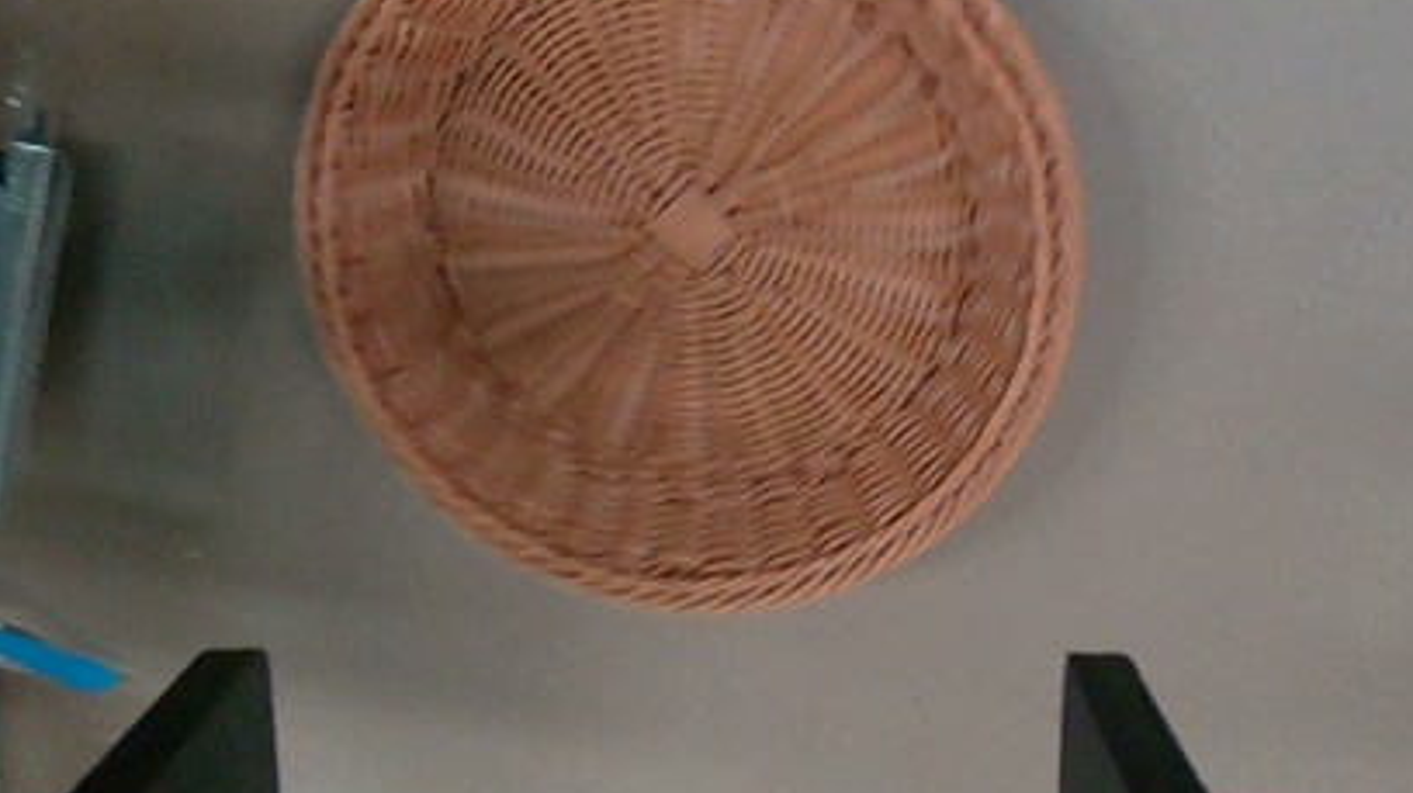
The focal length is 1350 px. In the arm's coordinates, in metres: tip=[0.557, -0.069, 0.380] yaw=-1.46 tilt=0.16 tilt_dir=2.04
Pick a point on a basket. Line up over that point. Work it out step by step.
Basket: at (694, 240)
Where the gripper would land: (878, 172)
Gap right in the image ~ -0.074 m
Gap up in the image ~ -0.029 m
Image right, in the arm's axes = (cos(yaw), sin(yaw)) = (cos(-1.46), sin(-1.46)) = (0.111, -0.994)
Image up, in the arm's axes = (-sin(yaw), cos(yaw)) = (0.994, 0.111)
Move = gap right * image right + gap up * image up = -0.074 * (0.111, -0.994) + (-0.029) * (0.994, 0.111) = (-0.037, 0.070) m
Target = tip + move = (0.557, -0.069) + (-0.037, 0.070) = (0.520, 0.001) m
Distance to move = sqrt((-0.037)**2 + 0.070**2) = 0.079 m
Lined up before moving (within 0.02 m)? 0.079 >= 0.02, so no
